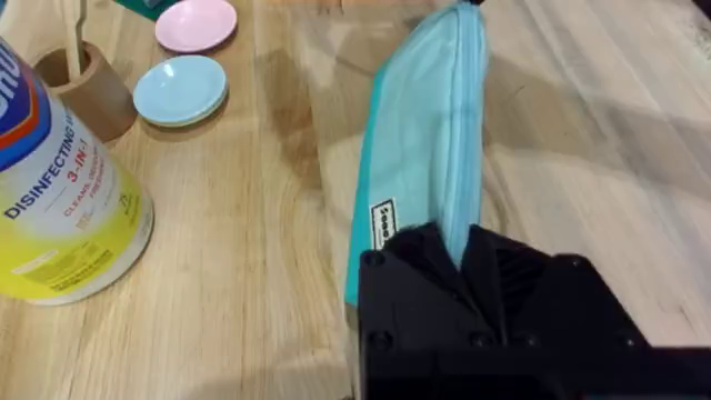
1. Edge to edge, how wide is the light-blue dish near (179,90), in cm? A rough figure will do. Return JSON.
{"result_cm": 8}
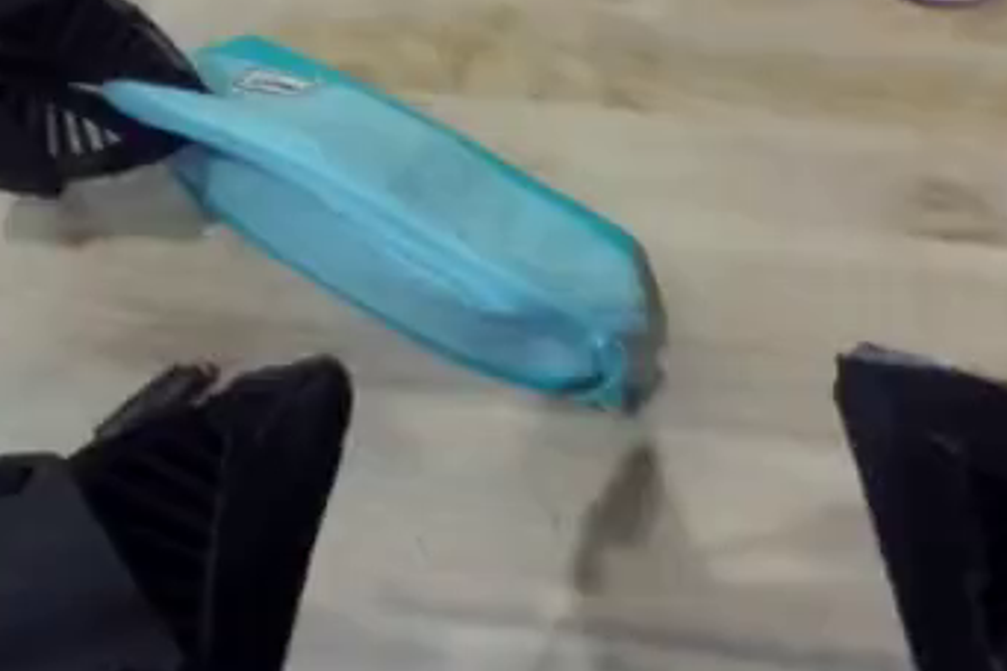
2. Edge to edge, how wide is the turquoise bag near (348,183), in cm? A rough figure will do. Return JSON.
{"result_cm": 8}
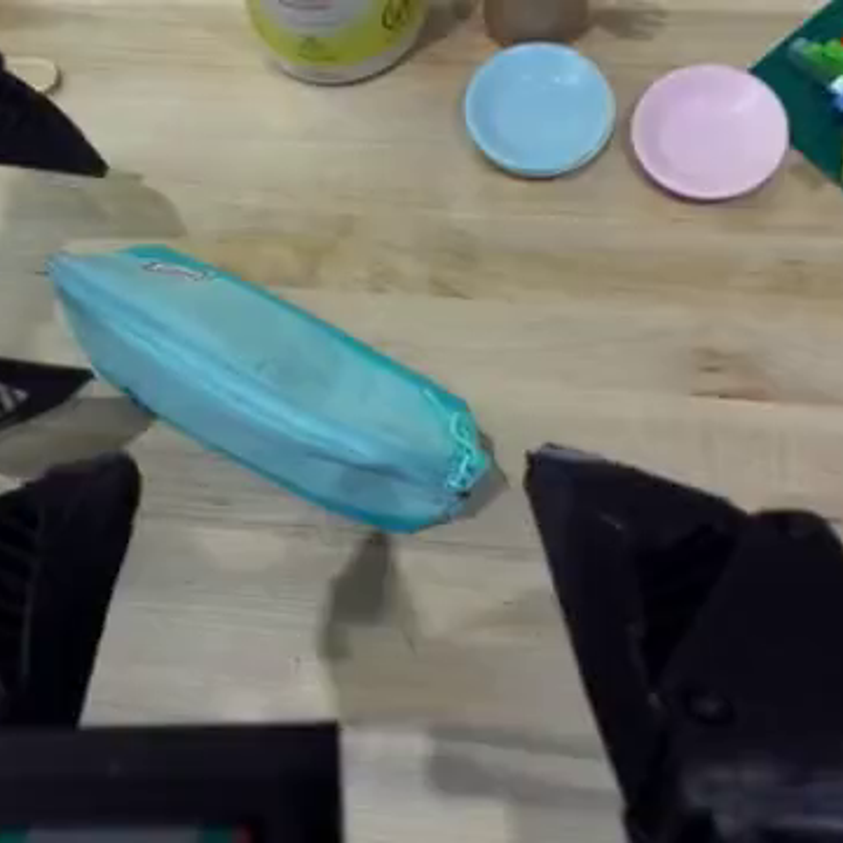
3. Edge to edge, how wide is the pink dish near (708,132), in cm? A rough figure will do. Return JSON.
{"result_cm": 8}
